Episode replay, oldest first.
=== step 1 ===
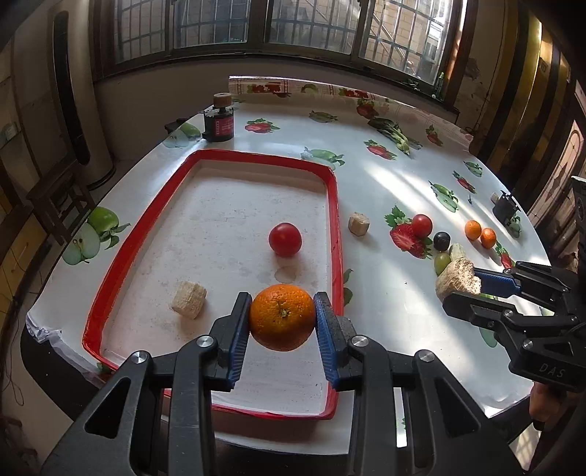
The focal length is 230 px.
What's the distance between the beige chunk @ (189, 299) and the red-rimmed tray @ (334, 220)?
The distance from the beige chunk @ (189, 299) to the red-rimmed tray @ (334, 220) is 167 mm.
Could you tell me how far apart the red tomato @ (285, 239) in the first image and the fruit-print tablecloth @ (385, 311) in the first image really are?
The estimated distance from the fruit-print tablecloth @ (385, 311) in the first image to the red tomato @ (285, 239) in the first image is 124 mm.
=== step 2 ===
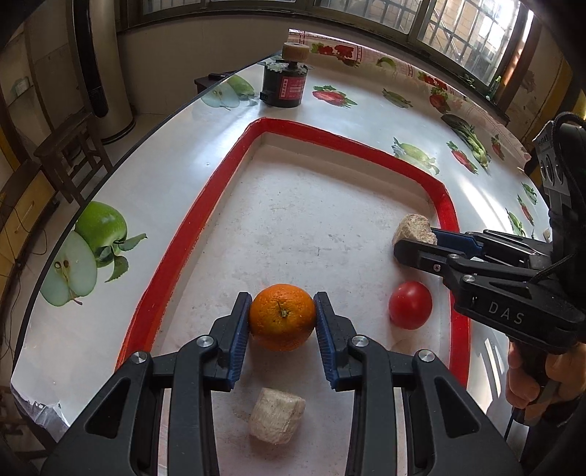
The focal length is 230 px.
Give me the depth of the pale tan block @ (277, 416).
The camera sees the pale tan block @ (277, 416) at a depth of 83 mm.
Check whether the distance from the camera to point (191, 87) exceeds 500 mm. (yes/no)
yes
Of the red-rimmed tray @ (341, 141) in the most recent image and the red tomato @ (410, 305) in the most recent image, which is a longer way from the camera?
Seen from the camera, of the red-rimmed tray @ (341, 141) in the most recent image and the red tomato @ (410, 305) in the most recent image the further one is the red-rimmed tray.
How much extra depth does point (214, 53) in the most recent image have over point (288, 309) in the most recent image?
Depth-wise, point (214, 53) in the most recent image exceeds point (288, 309) in the most recent image by 906 mm.
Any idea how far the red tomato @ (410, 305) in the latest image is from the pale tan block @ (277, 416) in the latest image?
The 3D distance between the red tomato @ (410, 305) in the latest image and the pale tan block @ (277, 416) in the latest image comes to 99 mm.
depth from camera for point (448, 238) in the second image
From where the picture was taken, point (448, 238) in the second image is about 142 mm away.
